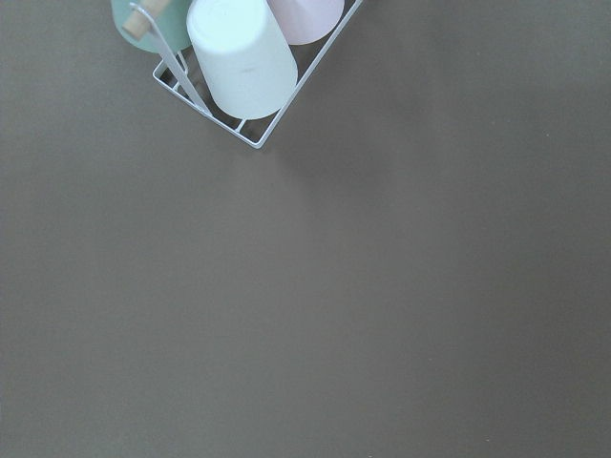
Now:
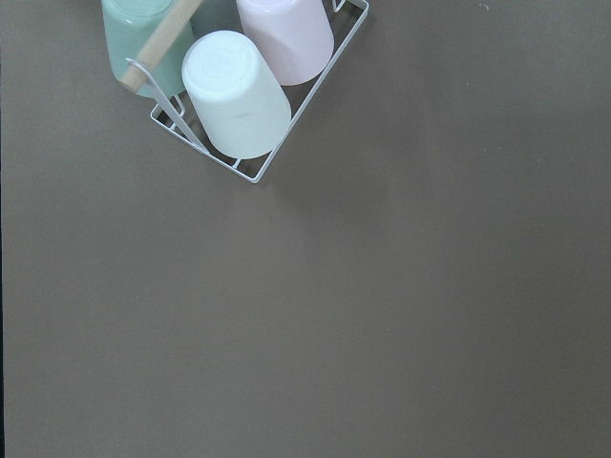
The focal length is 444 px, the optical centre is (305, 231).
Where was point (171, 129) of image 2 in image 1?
[174, 89]
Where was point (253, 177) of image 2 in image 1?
[256, 142]
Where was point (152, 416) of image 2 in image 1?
[148, 378]
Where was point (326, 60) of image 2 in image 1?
[336, 21]
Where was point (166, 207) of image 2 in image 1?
[167, 169]
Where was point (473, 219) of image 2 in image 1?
[478, 192]
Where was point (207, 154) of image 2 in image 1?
[210, 116]
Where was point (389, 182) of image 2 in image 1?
[395, 151]
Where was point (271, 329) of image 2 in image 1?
[270, 295]
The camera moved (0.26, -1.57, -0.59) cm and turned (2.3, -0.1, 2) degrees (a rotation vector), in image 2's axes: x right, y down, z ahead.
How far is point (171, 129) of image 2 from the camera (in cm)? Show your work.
Match in image 1: (174, 89)
Lens distortion: small
With the camera's turn undone = (174, 89) rotated by (-2.3, 0.1, -2) degrees = (172, 113)
Disparity in y = 113 - 129 = -16 px
Pixels from centre = 113 - 231 = -118 px
Depth = (focal length * move down - pixels from centre * move ahead) / disparity = (444 * (-1.57) - (-118) * (-0.59)) / (-16) = (-697.08 - 69.62) / (-16) = -766.7 / (-16) = 47.9 cm
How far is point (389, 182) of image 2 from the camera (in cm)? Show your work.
Match in image 1: (395, 151)
Lens distortion: small
With the camera's turn undone = (395, 151) rotated by (-2.3, 0.1, -2) degrees = (393, 166)
Disparity in y = 166 - 182 = -16 px
Pixels from centre = 166 - 231 = -65 px
Depth = (focal length * move down - pixels from centre * move ahead) / disparity = (444 * (-1.57) - (-65) * (-0.59)) / (-16) = (-697.08 - 38.35) / (-16) = -735.43 / (-16) = 46.0 cm
